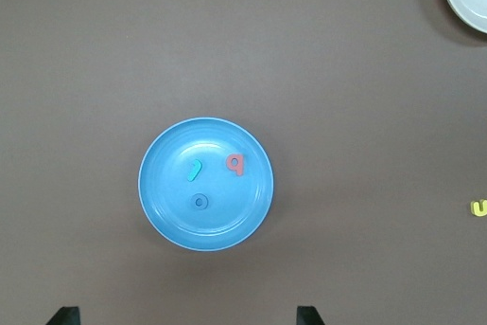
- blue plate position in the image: (163, 219)
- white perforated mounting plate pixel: Not visible
